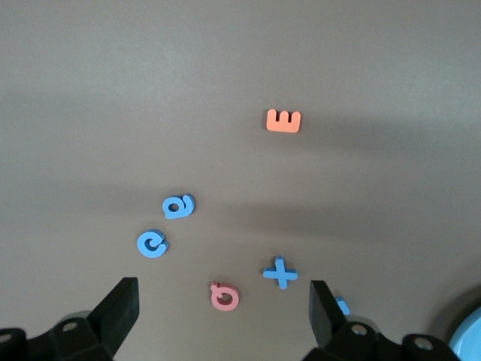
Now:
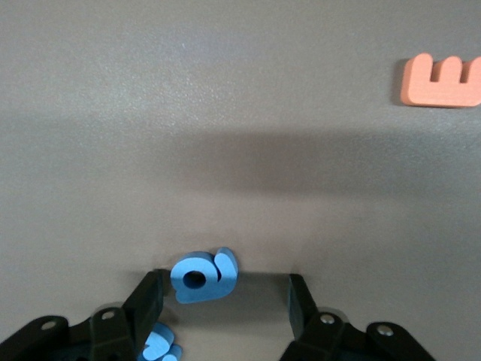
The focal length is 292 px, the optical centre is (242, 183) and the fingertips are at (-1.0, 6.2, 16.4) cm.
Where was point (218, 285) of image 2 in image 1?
[184, 210]
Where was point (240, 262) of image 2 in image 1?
[195, 200]
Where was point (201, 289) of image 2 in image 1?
[176, 212]
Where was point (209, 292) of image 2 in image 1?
[180, 214]
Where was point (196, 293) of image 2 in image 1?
[174, 214]
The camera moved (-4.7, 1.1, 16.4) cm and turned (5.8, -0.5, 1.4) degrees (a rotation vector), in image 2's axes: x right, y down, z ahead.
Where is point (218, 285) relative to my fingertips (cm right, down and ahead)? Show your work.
Match in image 1: (184, 210)
Lens distortion: small
Without the rotation = (184, 210) rotated by (-5.8, 0.5, -1.4) degrees = (187, 242)
Disparity in y = 242 - 285 = -43 px
Pixels from centre = 242 - 183 = 59 px
Depth = (focal length × move down - pixels from centre × move ahead) / disparity = (292 × 1.1 - 59 × 16.4) / (-43) = (321.2 - 967.6) / (-43) = -646.4 / (-43) = 15.0 cm
Right of the camera = (x - centre x) × depth / focal length = (218 - 242) × 15.0 / 292 = -1.2 cm
Down from the camera = (y - centre y) × depth / focal length = (285 - 183) × 15.0 / 292 = 5.2 cm
Offset = (right, down, depth) - fingertips = (-1.2, 5.2, 15.0) - (-1.0, 6.2, 16.4) = (-0.2, -1.0, -1.4) cm
Is that point where the fingertips would close? maybe
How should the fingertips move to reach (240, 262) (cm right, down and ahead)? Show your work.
Match in image 1: (195, 200)
Lens distortion: small
Without the rotation = (195, 200) rotated by (-5.8, 0.5, -1.4) degrees = (198, 231)
Disparity in x = 198 - 240 = -42 px
Pixels from centre = 198 - 242 = -44 px
Depth = (focal length × move right - pixels from centre × move ahead) / disparity = (292 × (-4.7) - (-44) × 16.4) / (-42) = (-1372.4 - (-721.6)) / (-42) = -650.8 / (-42) = 15.5 cm
Right of the camera = (x - centre x) × depth / focal length = (240 - 242) × 15.5 / 292 = -0.1 cm
Down from the camera = (y - centre y) × depth / focal length = (262 - 183) × 15.5 / 292 = 4.2 cm
Offset = (right, down, depth) - fingertips = (-0.1, 4.2, 15.5) - (-1.0, 6.2, 16.4) = (0.9, -2.0, -0.9) cm
Is that point where the fingertips would close? no
